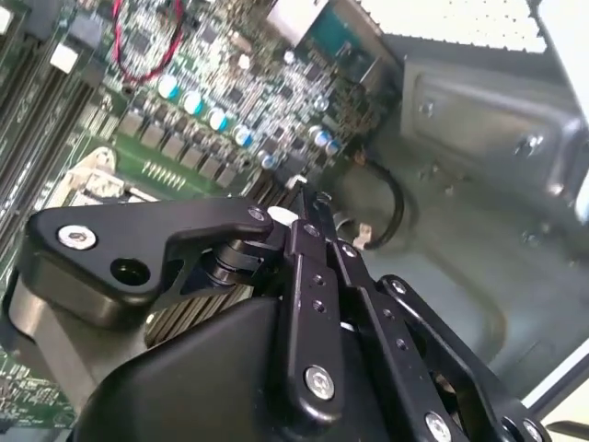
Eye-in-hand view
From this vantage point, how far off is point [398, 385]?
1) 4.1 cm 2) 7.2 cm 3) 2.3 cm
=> 2
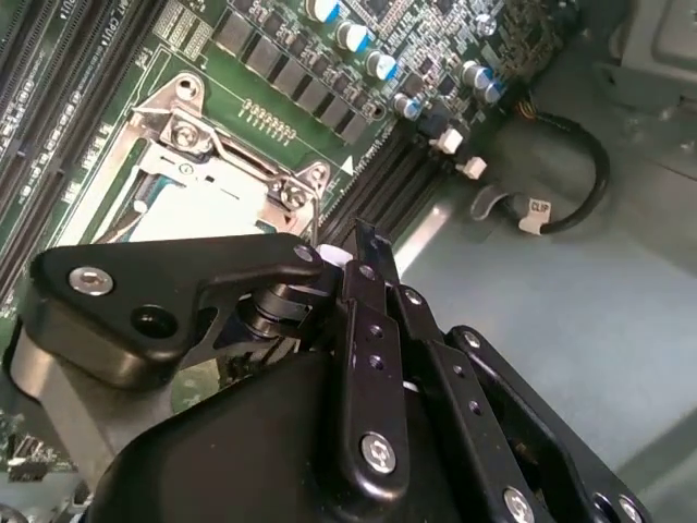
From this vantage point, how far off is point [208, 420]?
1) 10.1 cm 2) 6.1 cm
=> 2
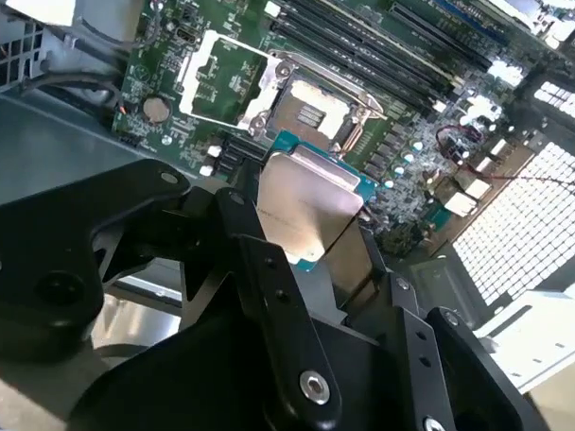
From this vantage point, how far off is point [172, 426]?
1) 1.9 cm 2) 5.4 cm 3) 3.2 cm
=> 2
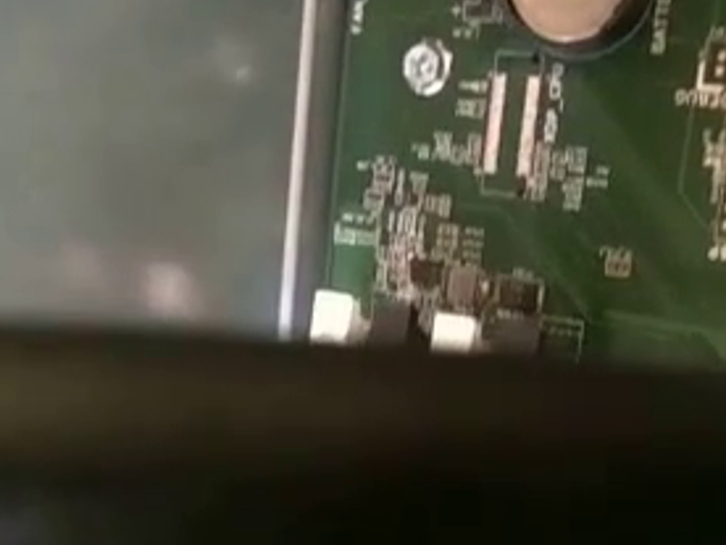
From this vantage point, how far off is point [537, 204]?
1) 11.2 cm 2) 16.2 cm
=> 2
